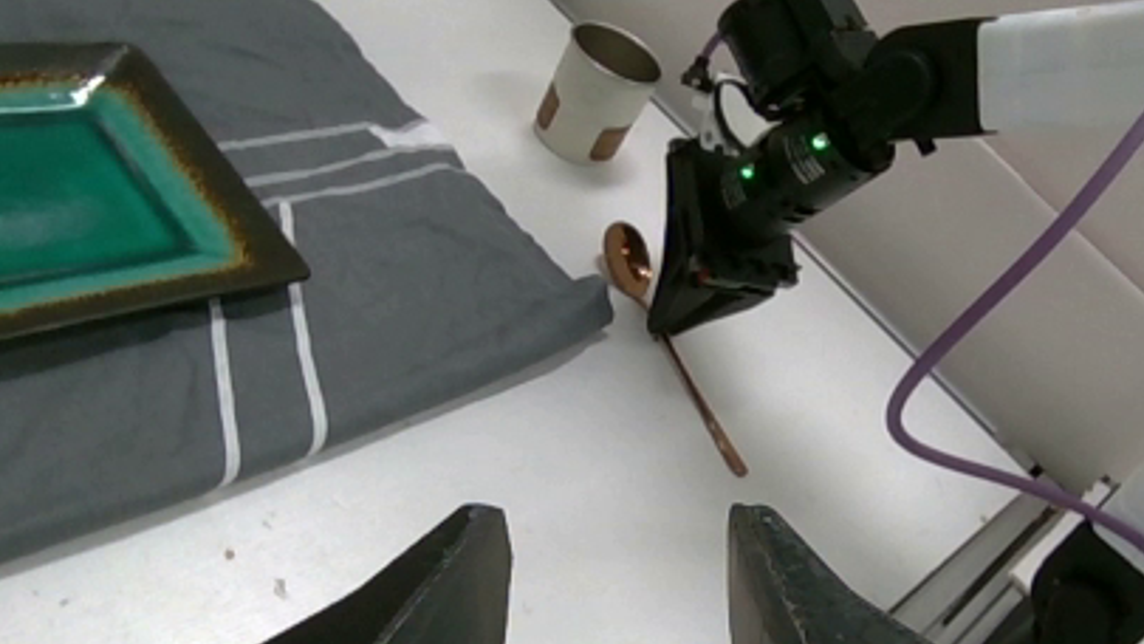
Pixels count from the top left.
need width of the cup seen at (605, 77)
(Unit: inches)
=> 2.6 inches
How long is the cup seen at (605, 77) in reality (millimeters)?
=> 106 millimeters
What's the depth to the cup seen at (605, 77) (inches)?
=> 31.4 inches
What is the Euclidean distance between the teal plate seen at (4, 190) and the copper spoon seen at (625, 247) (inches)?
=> 14.7 inches
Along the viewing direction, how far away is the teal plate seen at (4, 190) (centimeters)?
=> 55.7 centimeters
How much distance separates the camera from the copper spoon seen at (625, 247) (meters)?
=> 0.764 meters
